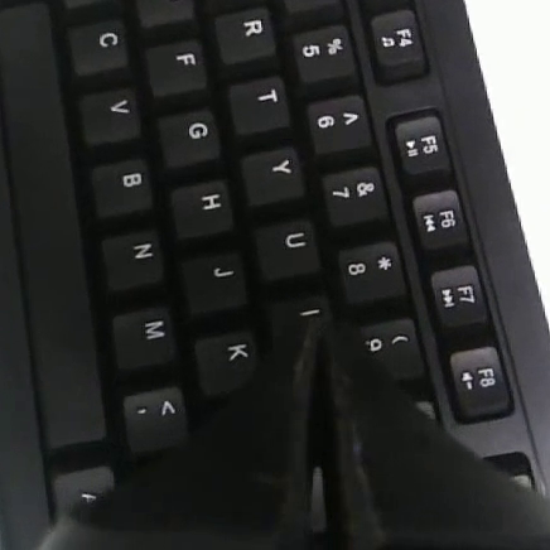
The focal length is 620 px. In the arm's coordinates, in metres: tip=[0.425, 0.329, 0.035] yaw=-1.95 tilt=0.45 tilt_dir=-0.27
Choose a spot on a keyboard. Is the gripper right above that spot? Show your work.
Keyboard: pixel (213, 148)
Spot straight below the gripper: (322, 376)
Error right in the image ≈ -0.029 m
Error up in the image ≈ 0.056 m
Image right, in the arm's axes = (cos(yaw), sin(yaw)) = (cos(-1.95), sin(-1.95)) = (-0.370, -0.929)
Image up, in the arm's axes = (-sin(yaw), cos(yaw)) = (0.929, -0.370)
Move = error right × image right + error up × image up = -0.029 × (-0.370, -0.929) + 0.056 × (0.929, -0.370) = (0.063, 0.006) m
Goal = tip + move = (0.425, 0.329) + (0.063, 0.006) = (0.488, 0.335) m
Distance to move = √(0.063² + 0.006²) = 0.063 m
Lined up (within 0.02 m)? 0.063 ≥ 0.02, so no
